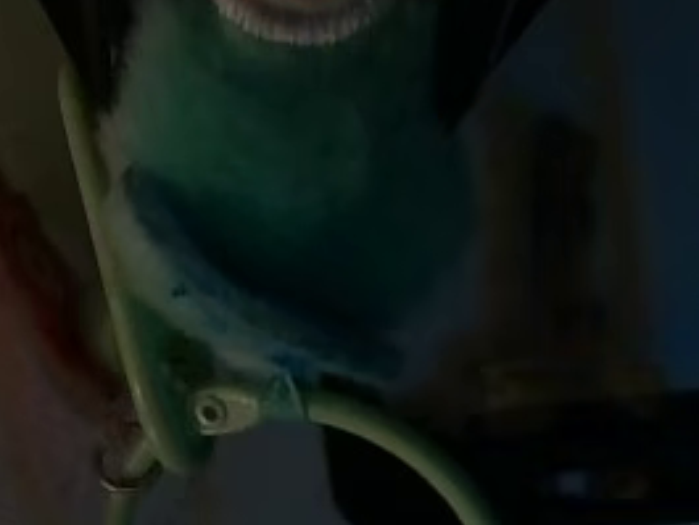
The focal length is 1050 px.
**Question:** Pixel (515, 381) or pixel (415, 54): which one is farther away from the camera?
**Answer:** pixel (515, 381)

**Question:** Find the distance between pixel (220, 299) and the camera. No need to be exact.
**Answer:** 74 mm

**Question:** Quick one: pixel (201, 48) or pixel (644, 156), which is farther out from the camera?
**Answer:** pixel (644, 156)

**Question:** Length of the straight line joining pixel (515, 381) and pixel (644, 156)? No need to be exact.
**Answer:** 37 mm

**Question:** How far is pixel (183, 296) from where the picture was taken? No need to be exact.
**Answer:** 73 mm

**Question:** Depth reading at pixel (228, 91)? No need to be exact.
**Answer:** 66 mm

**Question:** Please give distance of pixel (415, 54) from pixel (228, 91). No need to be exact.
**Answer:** 16 mm

